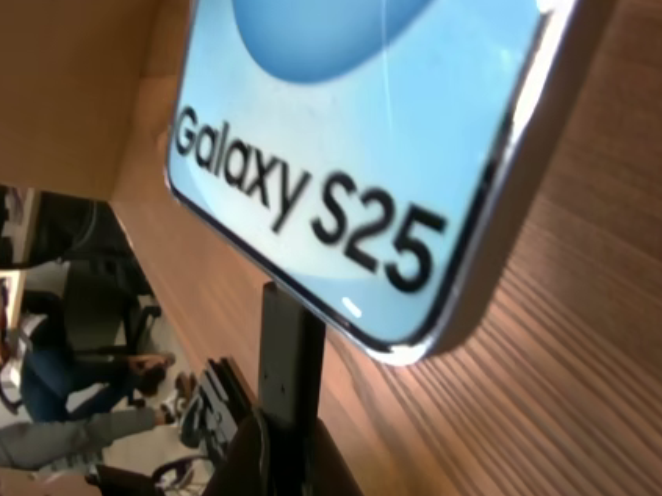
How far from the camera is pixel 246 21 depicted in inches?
2.94

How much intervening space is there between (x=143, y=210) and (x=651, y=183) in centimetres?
56.6

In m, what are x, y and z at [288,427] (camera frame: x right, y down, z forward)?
(-0.007, 0.031, 0.087)

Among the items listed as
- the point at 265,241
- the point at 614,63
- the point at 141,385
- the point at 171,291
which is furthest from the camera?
the point at 141,385

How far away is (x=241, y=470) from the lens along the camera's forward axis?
69mm

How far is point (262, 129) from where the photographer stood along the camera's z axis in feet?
0.23

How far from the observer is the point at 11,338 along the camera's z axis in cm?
224.9

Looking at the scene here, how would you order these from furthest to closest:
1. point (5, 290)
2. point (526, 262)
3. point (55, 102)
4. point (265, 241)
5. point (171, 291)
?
point (5, 290) > point (55, 102) > point (171, 291) > point (526, 262) > point (265, 241)

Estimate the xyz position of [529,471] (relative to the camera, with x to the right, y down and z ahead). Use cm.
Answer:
(9.5, 10.8, 25.0)

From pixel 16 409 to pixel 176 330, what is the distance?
2.47 m

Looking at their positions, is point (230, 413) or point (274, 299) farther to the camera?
point (230, 413)

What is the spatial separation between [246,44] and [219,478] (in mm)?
62

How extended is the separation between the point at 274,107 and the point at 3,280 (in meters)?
2.55

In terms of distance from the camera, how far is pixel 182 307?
1.795 feet

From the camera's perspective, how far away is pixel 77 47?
616 millimetres

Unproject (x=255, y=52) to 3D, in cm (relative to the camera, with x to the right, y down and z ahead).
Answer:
(-1.1, -2.8, 7.3)

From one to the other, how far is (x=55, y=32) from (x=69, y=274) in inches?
82.37

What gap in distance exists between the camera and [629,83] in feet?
0.74

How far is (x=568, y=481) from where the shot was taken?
23.7cm

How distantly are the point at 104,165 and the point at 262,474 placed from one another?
0.74 m

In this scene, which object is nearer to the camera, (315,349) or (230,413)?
(315,349)

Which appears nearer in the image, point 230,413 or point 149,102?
point 230,413

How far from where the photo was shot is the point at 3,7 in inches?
21.58
